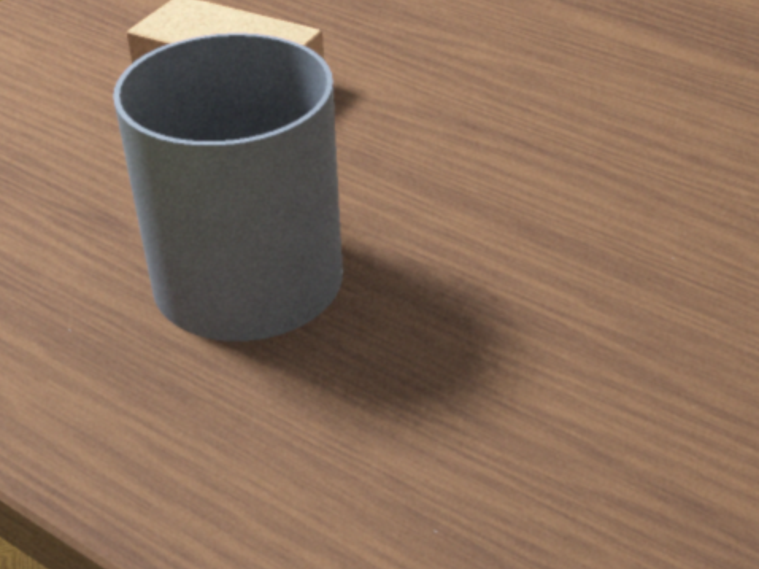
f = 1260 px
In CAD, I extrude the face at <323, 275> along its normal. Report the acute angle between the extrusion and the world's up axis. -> 89°
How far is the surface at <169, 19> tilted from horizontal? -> 0°
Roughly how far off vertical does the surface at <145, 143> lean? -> 0°
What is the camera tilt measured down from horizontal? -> 40°
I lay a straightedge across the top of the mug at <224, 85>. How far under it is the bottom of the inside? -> 9.1cm
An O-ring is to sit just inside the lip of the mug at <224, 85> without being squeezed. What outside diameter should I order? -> 7.8cm
